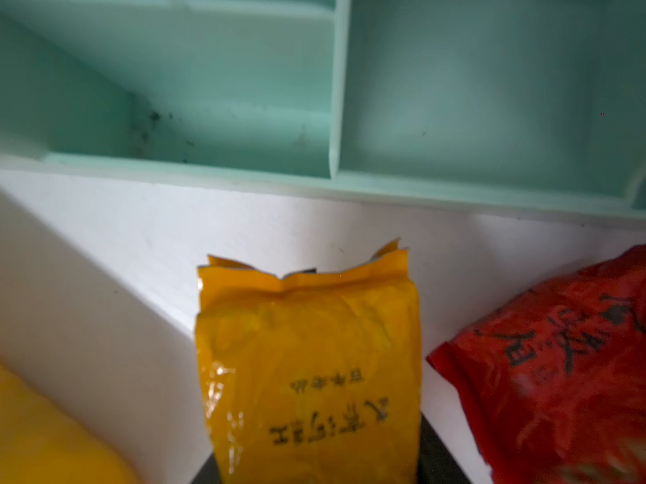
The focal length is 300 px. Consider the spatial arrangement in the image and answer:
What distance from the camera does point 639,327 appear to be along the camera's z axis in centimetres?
9.3

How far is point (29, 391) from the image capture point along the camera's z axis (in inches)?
4.86

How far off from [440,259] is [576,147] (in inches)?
2.19

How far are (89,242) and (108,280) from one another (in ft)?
0.05

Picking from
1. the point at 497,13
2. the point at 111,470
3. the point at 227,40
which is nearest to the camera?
the point at 227,40

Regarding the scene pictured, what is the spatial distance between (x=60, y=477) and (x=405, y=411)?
0.418ft

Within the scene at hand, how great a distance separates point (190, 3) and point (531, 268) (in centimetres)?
13.9

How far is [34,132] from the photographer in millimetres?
76

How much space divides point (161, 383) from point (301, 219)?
0.297ft

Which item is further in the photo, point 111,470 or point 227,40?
point 111,470

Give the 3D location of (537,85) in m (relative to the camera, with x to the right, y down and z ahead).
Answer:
(0.070, -0.048, 0.098)

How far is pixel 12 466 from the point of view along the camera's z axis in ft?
0.32

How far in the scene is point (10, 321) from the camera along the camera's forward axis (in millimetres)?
127

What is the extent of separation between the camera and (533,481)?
88 mm

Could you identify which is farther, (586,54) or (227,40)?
(586,54)

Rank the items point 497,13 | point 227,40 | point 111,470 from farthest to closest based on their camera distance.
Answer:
1. point 111,470
2. point 497,13
3. point 227,40

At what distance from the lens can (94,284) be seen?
0.12 metres

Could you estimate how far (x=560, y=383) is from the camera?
93mm

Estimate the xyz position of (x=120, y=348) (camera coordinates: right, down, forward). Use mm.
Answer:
(-88, 43, 127)

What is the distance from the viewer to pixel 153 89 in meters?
0.10

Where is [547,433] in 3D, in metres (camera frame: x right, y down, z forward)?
(0.069, 0.055, 0.091)

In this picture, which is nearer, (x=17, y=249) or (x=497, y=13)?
(x=497, y=13)

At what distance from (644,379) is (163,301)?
16.8cm
